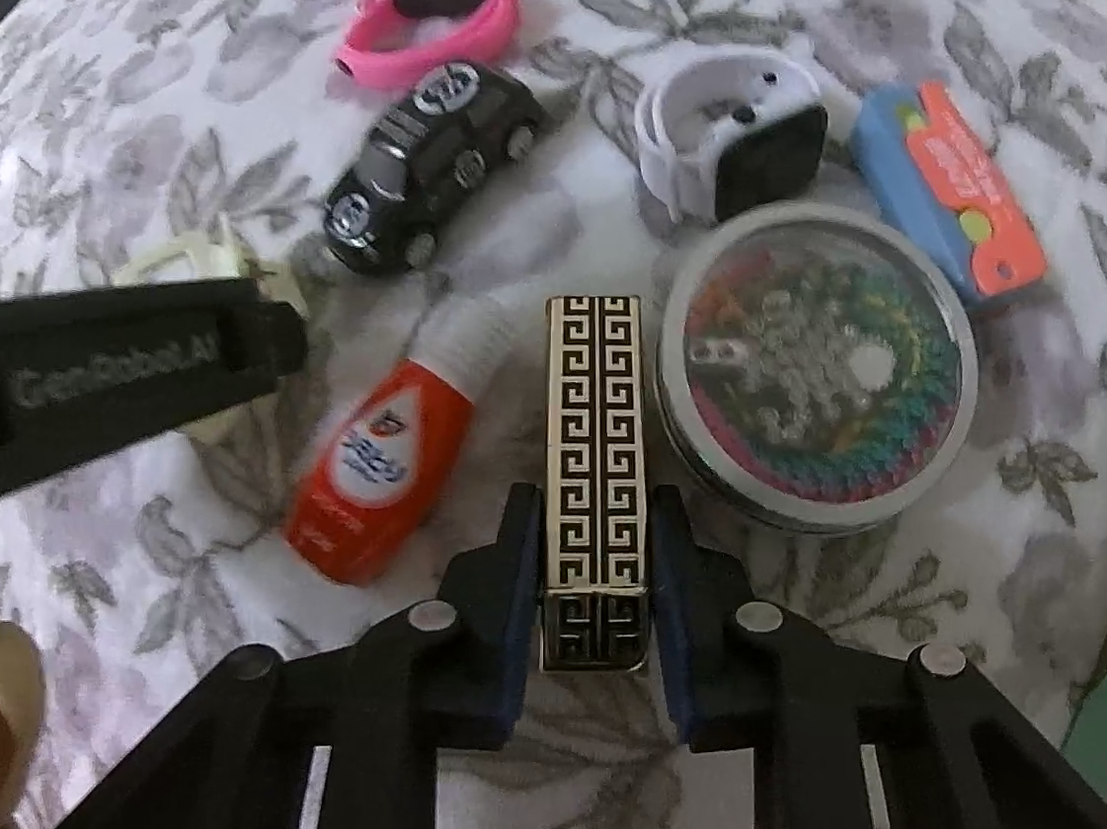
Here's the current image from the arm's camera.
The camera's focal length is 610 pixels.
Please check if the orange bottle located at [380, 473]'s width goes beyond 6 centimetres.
nope
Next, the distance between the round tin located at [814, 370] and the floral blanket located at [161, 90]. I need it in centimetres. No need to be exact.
Around 29 centimetres, point to point.
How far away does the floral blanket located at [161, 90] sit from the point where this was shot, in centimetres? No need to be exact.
21 centimetres or so.
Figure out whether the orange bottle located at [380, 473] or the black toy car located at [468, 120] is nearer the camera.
the orange bottle
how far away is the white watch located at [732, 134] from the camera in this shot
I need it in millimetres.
The white watch located at [732, 134] sits about 135 millimetres away.
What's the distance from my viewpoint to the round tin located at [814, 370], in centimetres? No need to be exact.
I'd say 12 centimetres.
